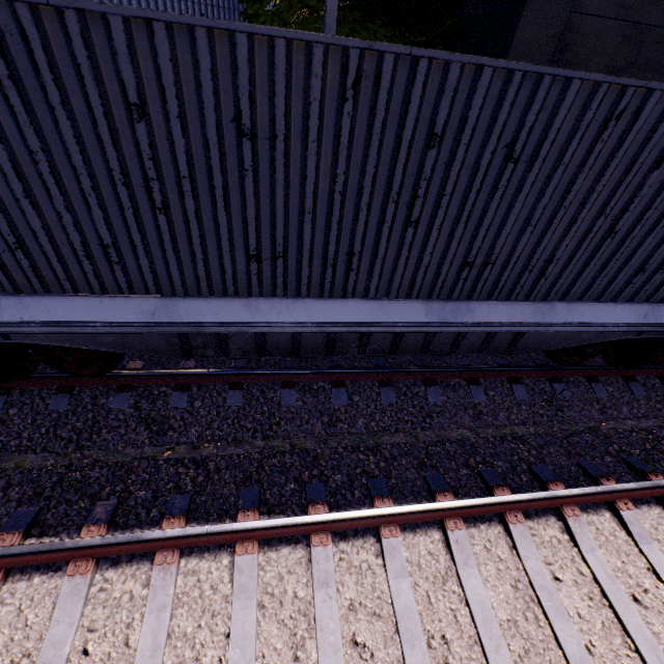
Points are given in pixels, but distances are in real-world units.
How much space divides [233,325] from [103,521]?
243cm

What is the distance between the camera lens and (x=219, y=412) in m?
4.73

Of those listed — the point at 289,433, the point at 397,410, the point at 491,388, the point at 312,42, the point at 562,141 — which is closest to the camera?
the point at 312,42

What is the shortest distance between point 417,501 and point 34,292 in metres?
4.94

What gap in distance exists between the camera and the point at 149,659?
9.18ft

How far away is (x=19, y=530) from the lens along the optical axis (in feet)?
10.9

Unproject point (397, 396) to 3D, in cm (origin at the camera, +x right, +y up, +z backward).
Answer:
(104, -103, -526)

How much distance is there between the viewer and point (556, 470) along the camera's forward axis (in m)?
4.60

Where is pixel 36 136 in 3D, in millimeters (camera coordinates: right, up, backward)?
(-2358, 1562, -2652)

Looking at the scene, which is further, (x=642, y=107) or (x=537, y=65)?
(x=642, y=107)

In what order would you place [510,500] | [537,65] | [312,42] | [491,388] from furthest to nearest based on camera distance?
[491,388] → [510,500] → [537,65] → [312,42]

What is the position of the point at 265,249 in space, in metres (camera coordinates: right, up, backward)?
(-0.72, 0.89, -3.58)

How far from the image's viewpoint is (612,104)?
304 centimetres

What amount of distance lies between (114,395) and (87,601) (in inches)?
94.1

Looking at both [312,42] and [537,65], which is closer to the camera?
[312,42]

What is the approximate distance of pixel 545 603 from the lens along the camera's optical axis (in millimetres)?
3377

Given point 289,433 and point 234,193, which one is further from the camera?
point 289,433

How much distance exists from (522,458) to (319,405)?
9.88 feet

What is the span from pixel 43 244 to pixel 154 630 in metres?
3.71

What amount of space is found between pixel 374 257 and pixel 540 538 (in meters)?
3.81

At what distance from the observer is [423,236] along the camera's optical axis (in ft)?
12.1

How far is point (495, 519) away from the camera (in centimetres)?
398

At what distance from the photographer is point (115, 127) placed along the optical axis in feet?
8.85
